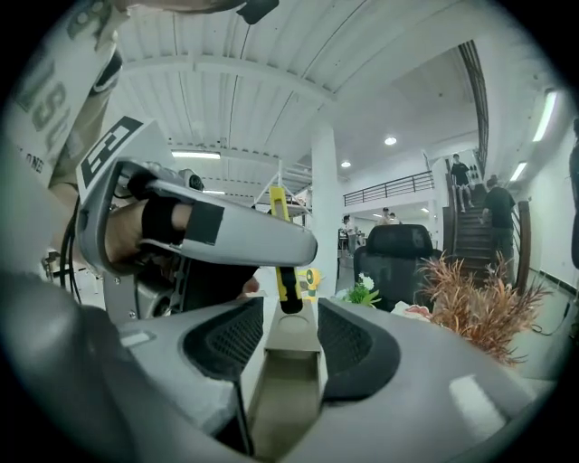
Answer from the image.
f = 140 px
Query: Report the depth value at the surface at (308,280). Tell me briefly.
Result: Roughly 0.60 meters from the viewpoint.
Query: Are the camera and the surface at (369,249) separated by more than 0.3 meters? Reply YES or NO.
Result: YES
Query: Can you tell me whether the surface at (399,281) or the surface at (323,181) is closer to the camera? Tell me briefly.
Result: The surface at (399,281) sits closer.
Query: Which sits further from the lens, the surface at (244,151) or the surface at (234,133)? Tell me briefly.
Result: I think the surface at (244,151).
Query: Along the viewing direction, how far away is the surface at (233,137)? Tell me briefly.
Result: About 2.23 meters from the camera.
Query: Taking depth into account, what's the distance between the surface at (308,280) and the surface at (323,181)? Tell me briefly.
Result: Around 1.39 meters, point to point.
Query: Say how far the surface at (369,249) is from the surface at (399,281). Tell me briefly.
Result: Around 0.24 meters, point to point.
